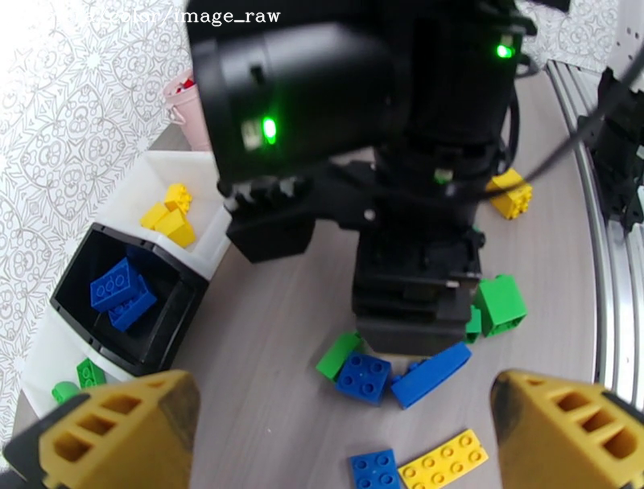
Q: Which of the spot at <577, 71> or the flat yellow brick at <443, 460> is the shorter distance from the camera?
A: Pretty sure it's the flat yellow brick at <443, 460>.
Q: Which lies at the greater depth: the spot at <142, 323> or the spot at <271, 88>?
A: The spot at <142, 323>, by depth.
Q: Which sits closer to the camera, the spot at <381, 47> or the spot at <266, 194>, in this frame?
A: Looks like the spot at <381, 47>.
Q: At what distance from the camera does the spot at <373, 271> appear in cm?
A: Roughly 15.1 centimetres from the viewpoint.
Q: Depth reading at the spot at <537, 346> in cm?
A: Close to 24.0 centimetres.
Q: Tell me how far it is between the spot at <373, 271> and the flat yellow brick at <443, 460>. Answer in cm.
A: Roughly 17.1 centimetres.
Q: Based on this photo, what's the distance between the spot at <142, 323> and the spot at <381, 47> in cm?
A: I'd say 37.1 centimetres.
